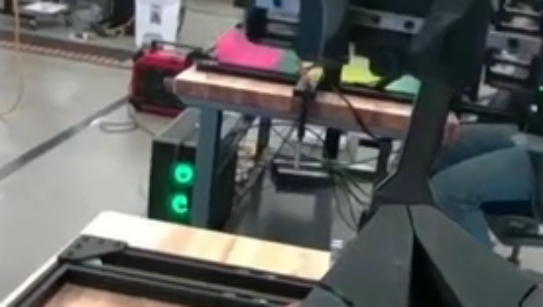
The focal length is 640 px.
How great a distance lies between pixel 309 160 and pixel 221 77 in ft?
4.05

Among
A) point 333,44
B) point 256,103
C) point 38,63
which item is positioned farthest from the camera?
point 38,63

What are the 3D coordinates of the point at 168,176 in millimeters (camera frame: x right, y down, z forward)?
(-359, 78, 2345)

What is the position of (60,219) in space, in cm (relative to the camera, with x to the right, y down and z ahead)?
(-87.2, 27.2, 280.9)

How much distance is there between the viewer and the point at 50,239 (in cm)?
264.5

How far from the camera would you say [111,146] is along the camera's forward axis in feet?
11.95

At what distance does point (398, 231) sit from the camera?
91 millimetres

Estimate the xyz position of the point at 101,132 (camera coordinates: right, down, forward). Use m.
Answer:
(-0.965, -0.124, 3.825)

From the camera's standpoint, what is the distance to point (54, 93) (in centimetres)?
439.5

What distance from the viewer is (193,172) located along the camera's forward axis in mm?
2261

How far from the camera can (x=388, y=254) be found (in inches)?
3.28

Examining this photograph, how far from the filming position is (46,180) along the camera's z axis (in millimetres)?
3151

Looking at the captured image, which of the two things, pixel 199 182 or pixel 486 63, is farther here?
pixel 199 182

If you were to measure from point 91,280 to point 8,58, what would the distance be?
4.76m

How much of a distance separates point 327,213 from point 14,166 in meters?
1.56

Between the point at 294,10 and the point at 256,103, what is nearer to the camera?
the point at 294,10

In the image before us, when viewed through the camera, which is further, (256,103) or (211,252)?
(256,103)

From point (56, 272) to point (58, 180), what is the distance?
251.8 centimetres

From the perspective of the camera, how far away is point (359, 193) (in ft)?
9.88

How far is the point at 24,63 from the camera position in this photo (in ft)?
16.27

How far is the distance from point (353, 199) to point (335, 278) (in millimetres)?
2906

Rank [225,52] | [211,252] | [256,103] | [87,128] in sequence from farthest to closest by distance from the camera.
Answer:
[87,128], [225,52], [256,103], [211,252]

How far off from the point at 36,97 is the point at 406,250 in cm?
450.1
